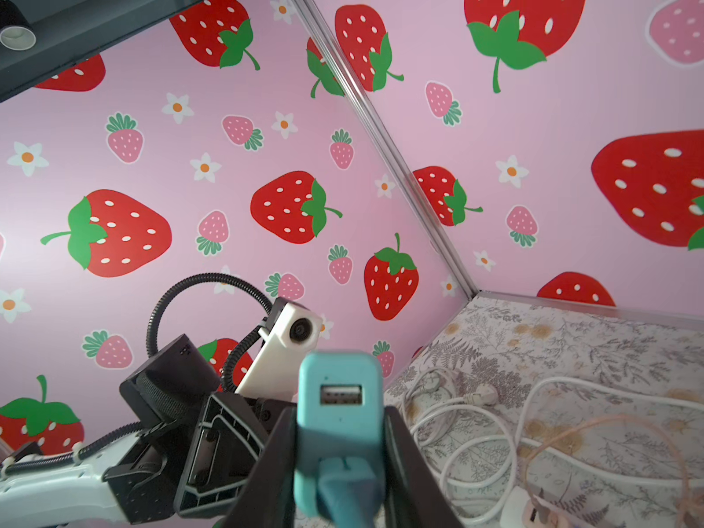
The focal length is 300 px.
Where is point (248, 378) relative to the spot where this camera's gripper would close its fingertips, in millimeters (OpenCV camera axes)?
(-82, 41, 151)

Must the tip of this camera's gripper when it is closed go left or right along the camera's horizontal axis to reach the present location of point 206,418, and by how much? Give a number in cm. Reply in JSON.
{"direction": "left", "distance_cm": 9.4}

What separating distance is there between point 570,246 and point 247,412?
627 mm

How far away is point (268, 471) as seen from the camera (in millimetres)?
69

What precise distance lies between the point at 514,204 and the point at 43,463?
2.598 ft

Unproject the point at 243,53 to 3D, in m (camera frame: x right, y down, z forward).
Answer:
(-0.259, -0.469, 0.683)

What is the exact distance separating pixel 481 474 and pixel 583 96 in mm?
535

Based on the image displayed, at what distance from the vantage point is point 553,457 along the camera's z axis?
42.2 cm

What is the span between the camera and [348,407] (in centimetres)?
8.5

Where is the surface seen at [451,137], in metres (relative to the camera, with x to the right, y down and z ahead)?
(0.213, -0.256, 0.642)

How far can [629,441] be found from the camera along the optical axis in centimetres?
38.8

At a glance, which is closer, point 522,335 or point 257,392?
point 257,392

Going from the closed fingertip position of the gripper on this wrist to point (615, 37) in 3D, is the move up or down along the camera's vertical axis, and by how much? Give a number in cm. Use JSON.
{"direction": "up", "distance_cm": 30.5}

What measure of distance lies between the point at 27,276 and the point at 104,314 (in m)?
0.149

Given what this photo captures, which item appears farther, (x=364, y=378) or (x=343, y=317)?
(x=343, y=317)

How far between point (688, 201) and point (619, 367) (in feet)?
0.770

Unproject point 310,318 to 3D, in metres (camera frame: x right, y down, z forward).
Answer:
(-0.036, 0.044, 0.257)

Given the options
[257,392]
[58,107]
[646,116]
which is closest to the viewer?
[257,392]

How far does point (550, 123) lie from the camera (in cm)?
47.7

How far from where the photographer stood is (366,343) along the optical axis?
31.64 inches

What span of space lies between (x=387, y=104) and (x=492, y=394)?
636mm

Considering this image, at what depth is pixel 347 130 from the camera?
0.777 metres

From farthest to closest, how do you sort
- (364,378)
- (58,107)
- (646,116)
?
(58,107), (646,116), (364,378)

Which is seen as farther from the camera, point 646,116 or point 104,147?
point 104,147

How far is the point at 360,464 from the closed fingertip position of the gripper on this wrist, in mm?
16

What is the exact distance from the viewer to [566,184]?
51.3cm

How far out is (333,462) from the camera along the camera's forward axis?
0.081 m
